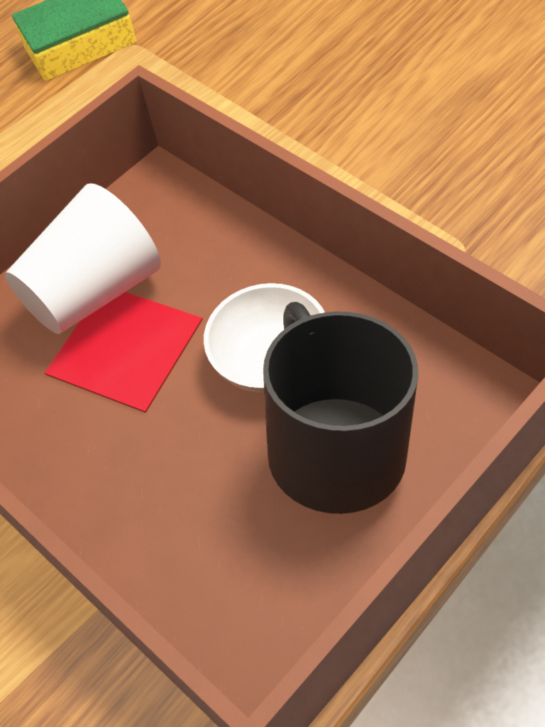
How far away from the viewer does the tile at pixel (125, 350) sit? A rough figure will do. Reply in plain English.

Along the camera's viewing axis, the tile at pixel (125, 350) is 671 mm out.

distance from camera to the mug at pixel (338, 390)? A rough figure will do. Reply in plain English.

The z-distance from the camera to the mug at pixel (338, 390) is 605 mm.

Looking from the camera, how much further away is the sponge at pixel (72, 33) than the cup at pixel (83, 260)? A rough figure will do. Reply in plain English.

Relative to the cup at pixel (83, 260), the sponge at pixel (72, 33) is further back by 185 mm.

Taking depth into account, what's the distance between the cup at pixel (83, 260) and the tile at pixel (125, 350)? A rough figure will do. Reply in plain English.

The straight-line distance between the cup at pixel (83, 260) and the tile at pixel (125, 350) is 71 mm.

